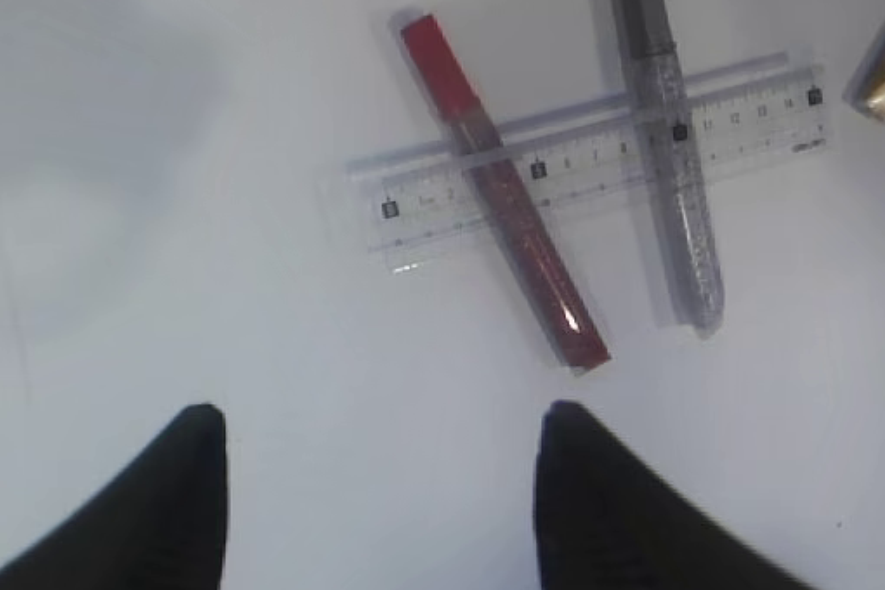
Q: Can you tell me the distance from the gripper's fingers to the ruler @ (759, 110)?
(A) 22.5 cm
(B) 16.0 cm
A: A
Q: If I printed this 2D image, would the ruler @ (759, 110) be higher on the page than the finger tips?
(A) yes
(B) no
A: A
